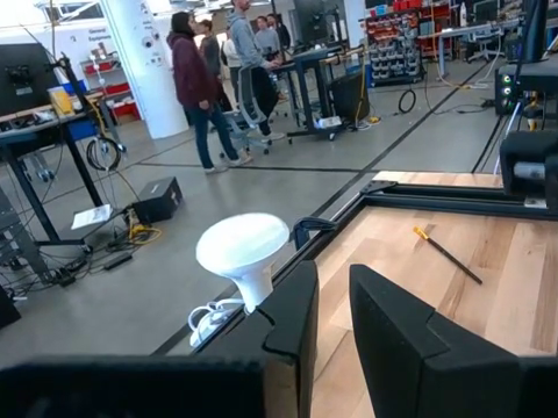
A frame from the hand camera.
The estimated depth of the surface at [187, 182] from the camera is 396 cm.
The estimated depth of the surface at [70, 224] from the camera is 323 cm.
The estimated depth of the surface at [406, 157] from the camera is 324 cm.
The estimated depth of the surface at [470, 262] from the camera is 51 cm.
